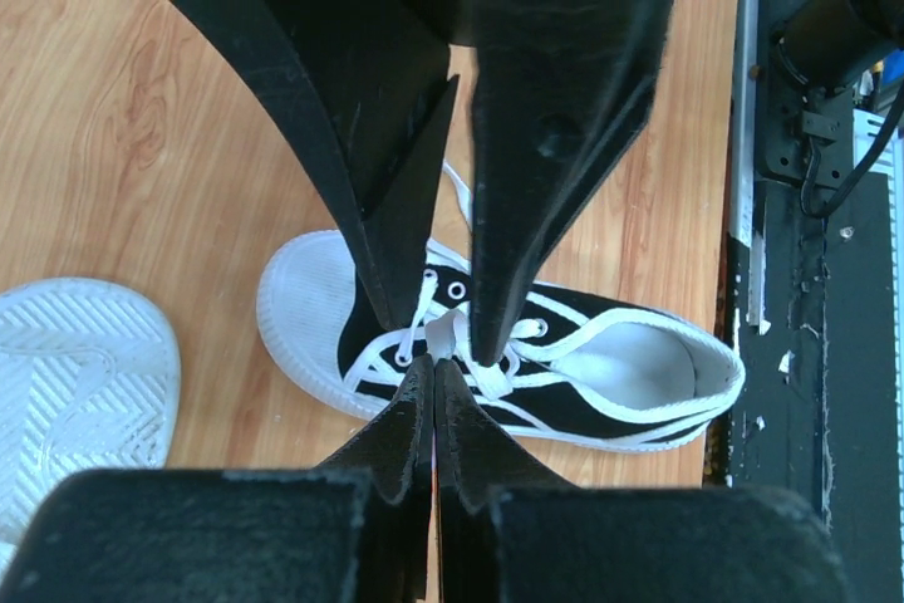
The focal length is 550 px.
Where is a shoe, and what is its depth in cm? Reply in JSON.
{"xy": [613, 380], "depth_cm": 29.0}
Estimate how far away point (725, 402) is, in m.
0.243
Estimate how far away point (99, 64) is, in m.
0.314
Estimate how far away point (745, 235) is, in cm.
36.3
